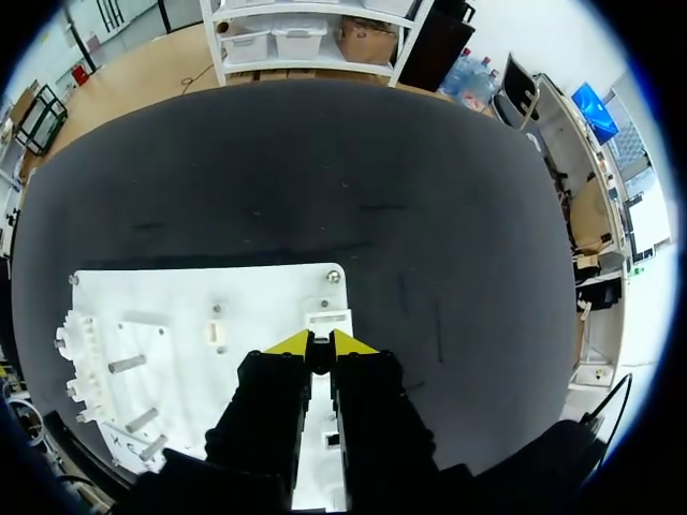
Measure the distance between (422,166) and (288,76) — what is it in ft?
4.21

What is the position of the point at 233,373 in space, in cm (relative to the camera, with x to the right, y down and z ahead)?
(-7.0, 8.9, 13.6)

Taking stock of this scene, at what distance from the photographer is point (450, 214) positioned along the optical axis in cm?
19.6

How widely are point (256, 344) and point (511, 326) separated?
25.3cm

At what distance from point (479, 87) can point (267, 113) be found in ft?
5.48

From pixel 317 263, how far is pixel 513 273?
8.58 inches

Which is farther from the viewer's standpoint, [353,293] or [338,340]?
[353,293]

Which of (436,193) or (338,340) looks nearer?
(338,340)

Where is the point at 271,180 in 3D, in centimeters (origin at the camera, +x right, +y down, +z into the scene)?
(-5.0, -5.9, 17.9)

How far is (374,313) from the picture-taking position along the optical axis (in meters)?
0.17

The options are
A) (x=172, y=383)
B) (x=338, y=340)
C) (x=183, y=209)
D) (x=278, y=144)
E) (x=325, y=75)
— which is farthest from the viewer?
(x=325, y=75)

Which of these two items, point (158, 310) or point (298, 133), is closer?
point (158, 310)

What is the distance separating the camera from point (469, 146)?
0.23 metres

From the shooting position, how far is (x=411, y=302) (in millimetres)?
172

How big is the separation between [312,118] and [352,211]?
109mm

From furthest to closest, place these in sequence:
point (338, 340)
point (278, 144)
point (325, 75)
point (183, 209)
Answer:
point (325, 75)
point (278, 144)
point (183, 209)
point (338, 340)

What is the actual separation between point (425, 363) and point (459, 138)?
0.843 feet

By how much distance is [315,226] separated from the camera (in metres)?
0.17

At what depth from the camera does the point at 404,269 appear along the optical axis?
177 millimetres

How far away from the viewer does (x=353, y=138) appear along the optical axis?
0.20 m

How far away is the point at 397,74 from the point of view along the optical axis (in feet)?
3.27

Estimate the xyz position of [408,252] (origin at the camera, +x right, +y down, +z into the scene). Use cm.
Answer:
(6.4, 0.1, 18.1)

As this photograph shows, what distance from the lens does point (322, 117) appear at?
7.94 inches
